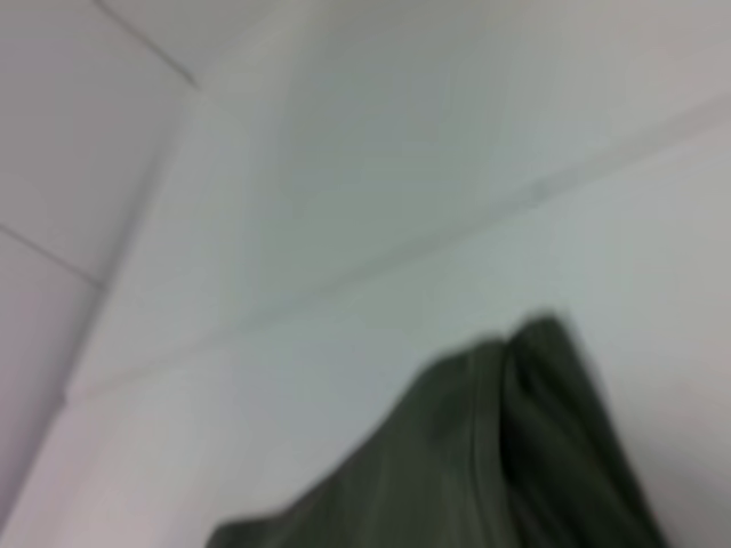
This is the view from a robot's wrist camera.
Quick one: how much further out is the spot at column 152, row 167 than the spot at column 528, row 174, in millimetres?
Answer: 678 mm
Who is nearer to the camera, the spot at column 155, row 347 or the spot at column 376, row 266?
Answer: The spot at column 376, row 266
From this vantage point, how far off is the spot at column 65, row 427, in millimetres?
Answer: 834 mm
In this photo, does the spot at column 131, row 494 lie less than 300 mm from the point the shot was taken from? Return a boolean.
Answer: False
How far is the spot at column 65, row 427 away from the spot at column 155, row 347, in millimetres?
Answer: 181 mm
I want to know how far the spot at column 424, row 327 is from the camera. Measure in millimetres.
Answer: 440 mm
